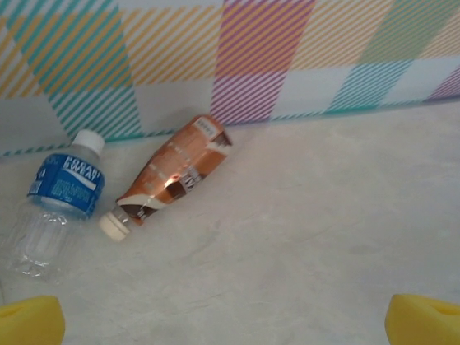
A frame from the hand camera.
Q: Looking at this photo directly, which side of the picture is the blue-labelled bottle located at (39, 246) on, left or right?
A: Left
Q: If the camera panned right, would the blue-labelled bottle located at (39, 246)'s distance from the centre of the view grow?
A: Yes
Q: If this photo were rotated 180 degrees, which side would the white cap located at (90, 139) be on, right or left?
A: Right
